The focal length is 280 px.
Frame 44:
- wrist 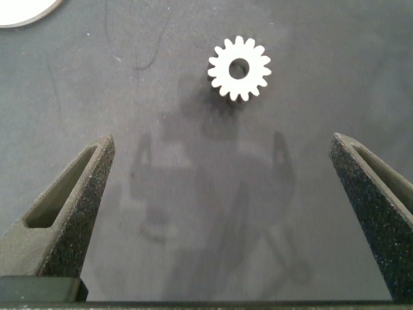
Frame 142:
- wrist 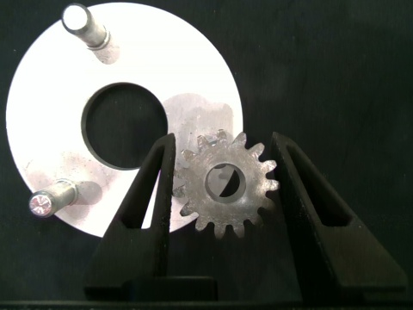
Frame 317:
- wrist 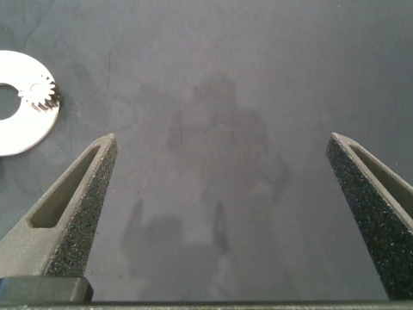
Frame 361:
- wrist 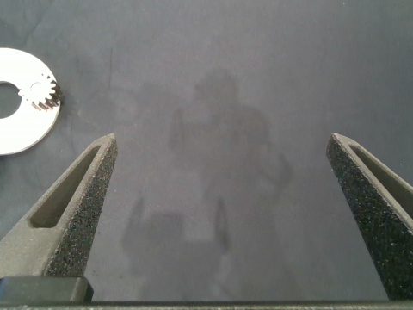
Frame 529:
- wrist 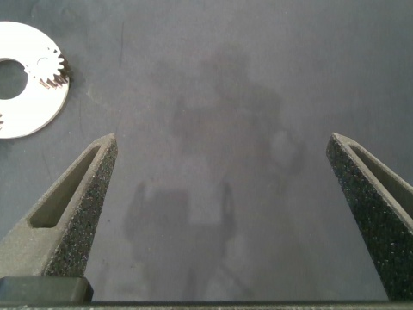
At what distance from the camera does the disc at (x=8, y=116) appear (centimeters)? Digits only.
31.2
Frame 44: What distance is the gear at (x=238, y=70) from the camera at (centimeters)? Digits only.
21.1
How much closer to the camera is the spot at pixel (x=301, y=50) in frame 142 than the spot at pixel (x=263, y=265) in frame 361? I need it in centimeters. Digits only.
19.4
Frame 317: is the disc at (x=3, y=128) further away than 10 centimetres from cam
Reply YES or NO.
YES
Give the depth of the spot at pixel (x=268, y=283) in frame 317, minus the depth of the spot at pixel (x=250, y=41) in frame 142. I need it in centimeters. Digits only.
19.5
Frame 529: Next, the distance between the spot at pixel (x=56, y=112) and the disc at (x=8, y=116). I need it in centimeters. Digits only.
5.3
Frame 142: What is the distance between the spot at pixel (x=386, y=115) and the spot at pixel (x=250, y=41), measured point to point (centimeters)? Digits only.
9.2
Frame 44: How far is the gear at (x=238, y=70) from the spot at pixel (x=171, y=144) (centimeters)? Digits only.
7.7
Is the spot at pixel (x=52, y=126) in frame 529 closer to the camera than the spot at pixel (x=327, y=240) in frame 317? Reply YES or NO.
YES
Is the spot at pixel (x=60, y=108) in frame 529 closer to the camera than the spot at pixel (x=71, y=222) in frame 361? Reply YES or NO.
NO
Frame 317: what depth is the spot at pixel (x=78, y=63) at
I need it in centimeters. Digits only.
37.1
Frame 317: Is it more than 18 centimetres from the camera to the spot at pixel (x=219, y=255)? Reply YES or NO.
YES
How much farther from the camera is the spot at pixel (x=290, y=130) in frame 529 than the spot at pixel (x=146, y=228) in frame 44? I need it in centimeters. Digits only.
12.7
